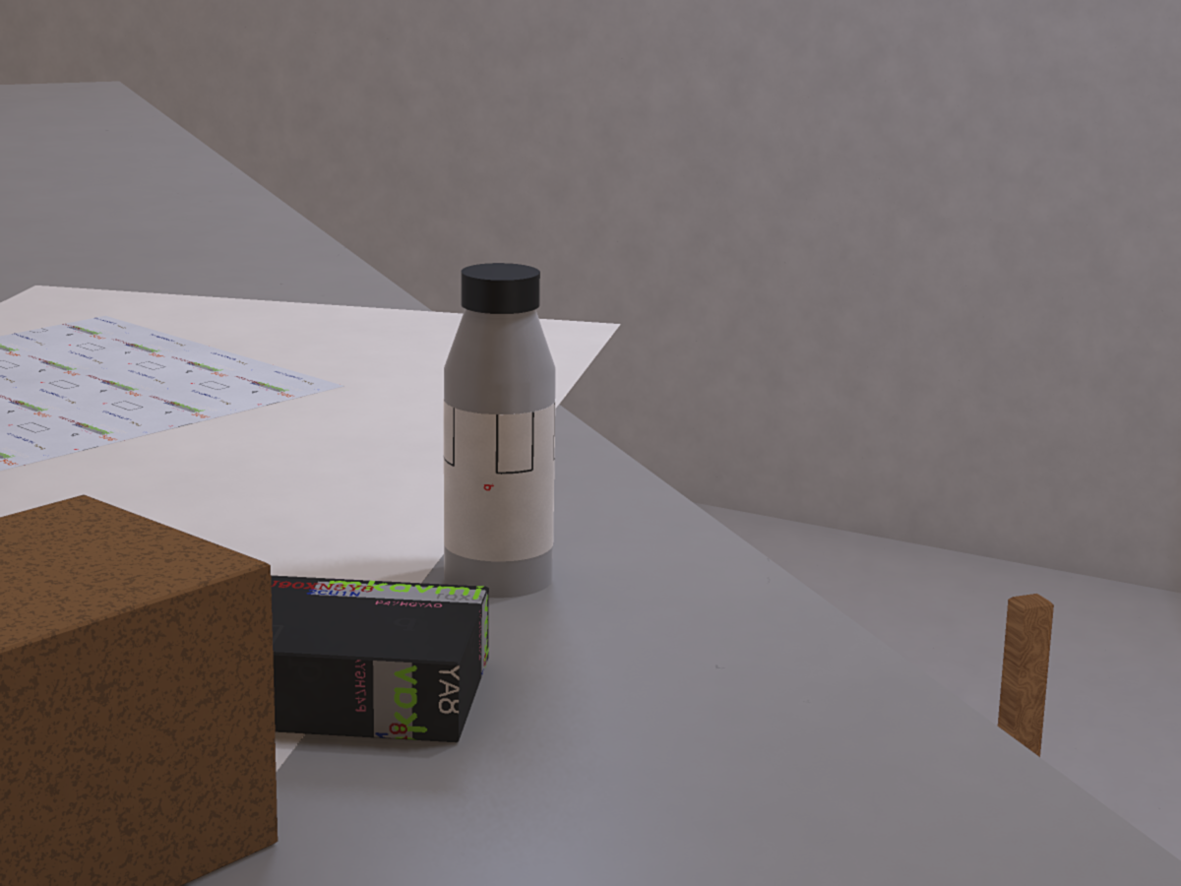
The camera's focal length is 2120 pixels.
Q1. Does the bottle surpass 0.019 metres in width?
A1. Yes

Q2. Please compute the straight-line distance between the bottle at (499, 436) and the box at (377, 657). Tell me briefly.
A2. About 0.138 metres, straight-line.

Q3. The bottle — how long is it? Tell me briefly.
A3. Probably 0.128 metres.

